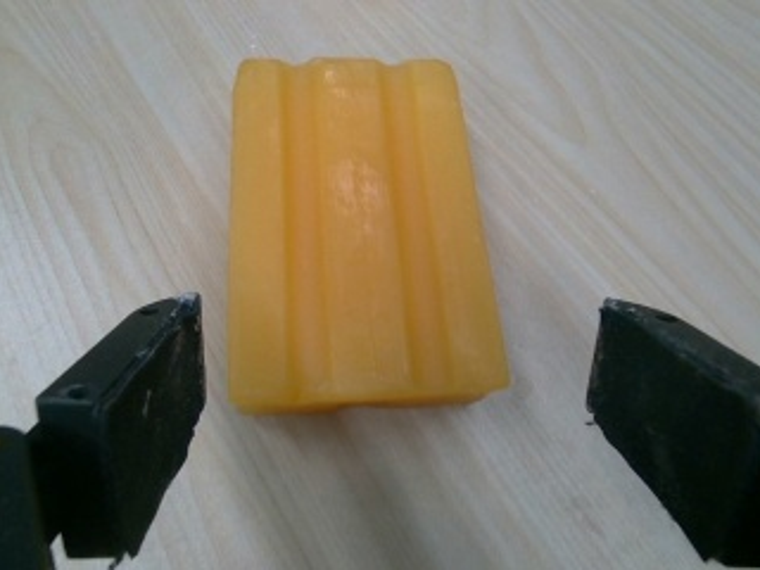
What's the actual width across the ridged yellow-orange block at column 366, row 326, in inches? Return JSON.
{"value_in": 2.8}
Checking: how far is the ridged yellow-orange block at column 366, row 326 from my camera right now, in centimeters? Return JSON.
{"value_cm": 13.4}
